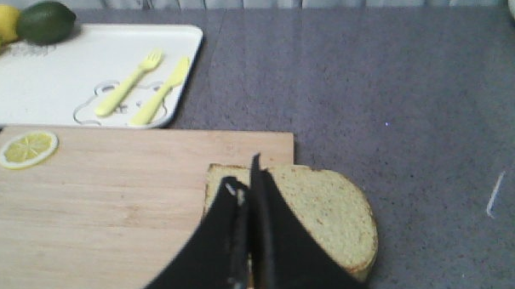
To land the fingertips on the bread, translate the gripper 2.9 inches to the right, 5.7 inches down and 7.8 inches forward.
The distance between the camera and the wooden cutting board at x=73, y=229 comes out to 14.4 inches.
To line the gripper up with the wooden cutting board, it should move 5.8 inches to the left and 6.7 inches down.
